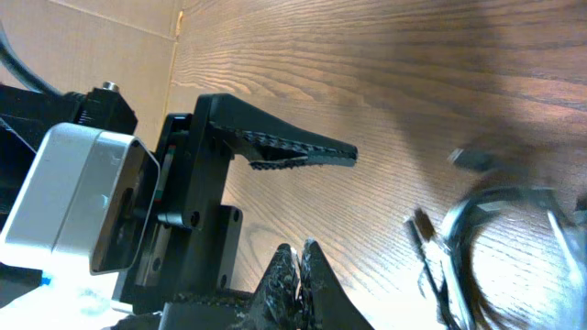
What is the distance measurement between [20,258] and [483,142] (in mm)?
257

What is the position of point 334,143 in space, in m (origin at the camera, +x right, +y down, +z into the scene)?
(0.022, -0.010, 0.153)

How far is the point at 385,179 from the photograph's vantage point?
11.02 inches

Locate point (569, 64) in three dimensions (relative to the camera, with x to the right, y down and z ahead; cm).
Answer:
(17.3, -6.2, 18.4)

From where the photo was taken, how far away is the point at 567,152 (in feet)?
0.592

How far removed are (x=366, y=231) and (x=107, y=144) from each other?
25.3cm

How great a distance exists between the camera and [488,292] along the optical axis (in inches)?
8.14

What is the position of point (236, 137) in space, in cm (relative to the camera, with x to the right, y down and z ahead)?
(-2.9, -1.4, 15.6)

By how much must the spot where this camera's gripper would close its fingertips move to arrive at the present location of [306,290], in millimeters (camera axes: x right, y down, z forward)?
(4, -7, -29)

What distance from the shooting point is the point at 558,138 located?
7.26 inches

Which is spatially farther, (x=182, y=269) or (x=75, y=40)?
(x=75, y=40)

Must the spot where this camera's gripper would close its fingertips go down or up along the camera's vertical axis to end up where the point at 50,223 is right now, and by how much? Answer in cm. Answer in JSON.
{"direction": "up", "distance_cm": 2.0}

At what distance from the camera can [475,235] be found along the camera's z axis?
21.6 cm

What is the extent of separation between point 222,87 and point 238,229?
459 millimetres

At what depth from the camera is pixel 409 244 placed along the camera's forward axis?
0.841 ft

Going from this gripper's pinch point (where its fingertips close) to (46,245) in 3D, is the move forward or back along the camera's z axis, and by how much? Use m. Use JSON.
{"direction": "back", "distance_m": 0.022}

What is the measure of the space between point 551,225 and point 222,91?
53.6cm

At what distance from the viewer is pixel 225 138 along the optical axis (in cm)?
16.0

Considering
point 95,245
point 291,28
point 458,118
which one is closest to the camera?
point 95,245

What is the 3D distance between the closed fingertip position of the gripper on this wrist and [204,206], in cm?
7.3

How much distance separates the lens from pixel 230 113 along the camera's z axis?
150 mm

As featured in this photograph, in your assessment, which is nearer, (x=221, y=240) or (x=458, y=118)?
(x=221, y=240)

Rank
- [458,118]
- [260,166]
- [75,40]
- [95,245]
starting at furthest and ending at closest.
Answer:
[75,40]
[458,118]
[260,166]
[95,245]

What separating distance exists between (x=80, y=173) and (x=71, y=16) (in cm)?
90.7

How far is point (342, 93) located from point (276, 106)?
0.128 meters

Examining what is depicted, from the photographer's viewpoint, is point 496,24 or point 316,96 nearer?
point 496,24

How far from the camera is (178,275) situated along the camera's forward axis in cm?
14.3
